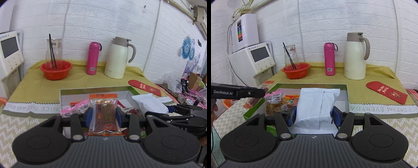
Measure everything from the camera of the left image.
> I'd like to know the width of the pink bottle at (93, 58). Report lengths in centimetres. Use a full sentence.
The width across the pink bottle at (93, 58) works out to 6.2 centimetres.
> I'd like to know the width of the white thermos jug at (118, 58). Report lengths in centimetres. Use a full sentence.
The width across the white thermos jug at (118, 58) works out to 14.9 centimetres.
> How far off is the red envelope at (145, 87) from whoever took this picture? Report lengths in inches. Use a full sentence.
Along the camera's viewing axis, the red envelope at (145, 87) is 22.6 inches out.
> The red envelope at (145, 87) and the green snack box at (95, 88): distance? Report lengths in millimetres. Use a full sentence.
The straight-line distance between the red envelope at (145, 87) and the green snack box at (95, 88) is 370 millimetres.
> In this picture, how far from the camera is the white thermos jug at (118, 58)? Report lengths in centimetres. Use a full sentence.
The range from the camera to the white thermos jug at (118, 58) is 55.3 centimetres.
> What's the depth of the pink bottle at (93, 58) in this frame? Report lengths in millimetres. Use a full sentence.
From the viewpoint of this photo, the pink bottle at (93, 58) is 546 millimetres away.
